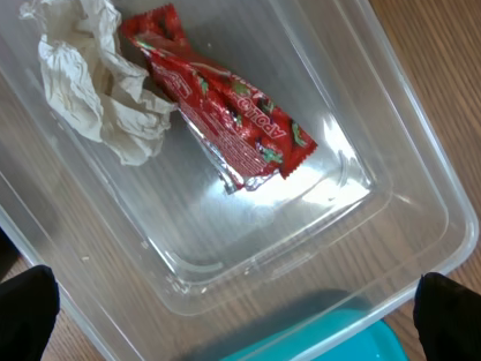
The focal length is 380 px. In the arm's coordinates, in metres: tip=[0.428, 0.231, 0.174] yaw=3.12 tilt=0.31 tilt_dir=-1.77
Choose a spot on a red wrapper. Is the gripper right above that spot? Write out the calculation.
Red wrapper: at (257, 143)
Where the gripper would land: (224, 171)
Error right in the image: about 0.020 m
Error up in the image: about 0.021 m
Image right, in the arm's axes = (cos(yaw), sin(yaw)) = (cos(3.12), sin(3.12)) = (-1.000, 0.022)
Image up, in the arm's axes = (-sin(yaw), cos(yaw)) = (-0.022, -1.000)
Move = error right * image right + error up * image up = 0.020 * (-1.000, 0.022) + 0.021 * (-0.022, -1.000) = (-0.020, -0.021) m
Target = tip + move = (0.428, 0.231) + (-0.020, -0.021) = (0.408, 0.210) m
Distance to move = sqrt((-0.020)^2 + (-0.021)^2) = 0.029 m
Lined up (within 0.02 m)? 0.029 >= 0.02, so no
